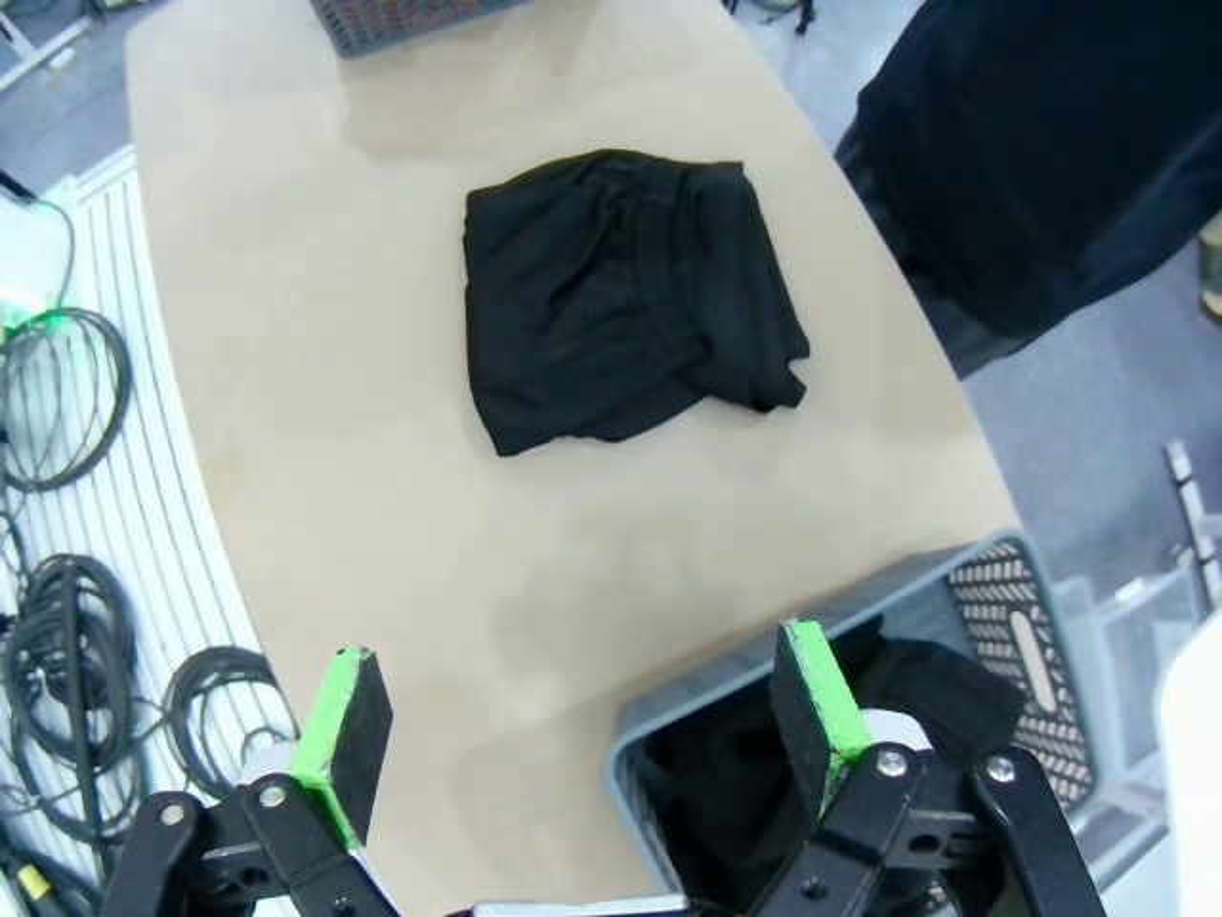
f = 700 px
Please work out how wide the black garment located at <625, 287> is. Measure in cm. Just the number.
24.0
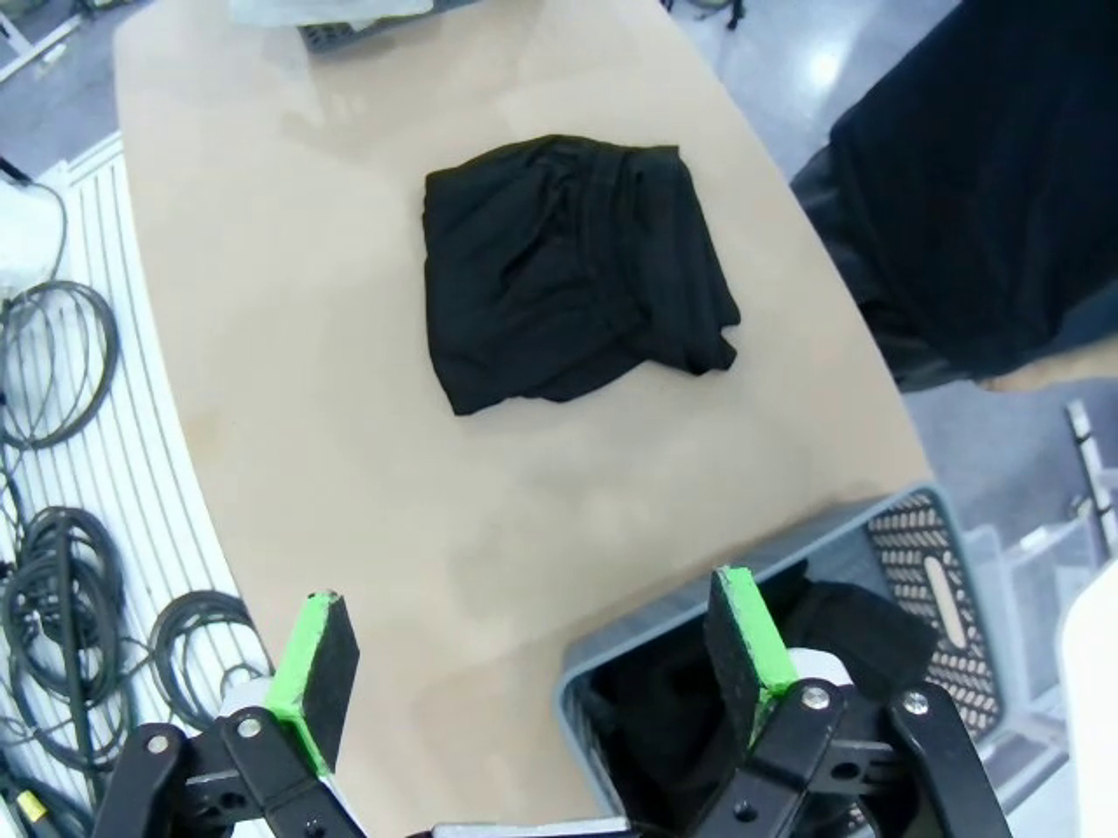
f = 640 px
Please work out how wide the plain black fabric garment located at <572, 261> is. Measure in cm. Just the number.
24.2
